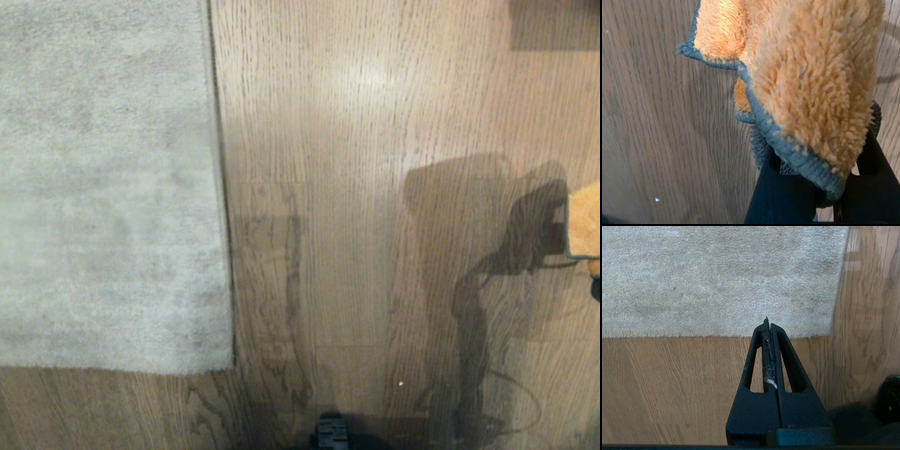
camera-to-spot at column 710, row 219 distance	42.8 centimetres
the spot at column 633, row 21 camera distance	28.5 centimetres
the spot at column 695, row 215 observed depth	43.3 centimetres
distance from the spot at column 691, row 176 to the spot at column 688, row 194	4.0 centimetres
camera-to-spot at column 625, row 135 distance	37.8 centimetres
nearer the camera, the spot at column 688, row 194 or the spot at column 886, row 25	the spot at column 886, row 25
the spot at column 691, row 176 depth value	38.7 centimetres
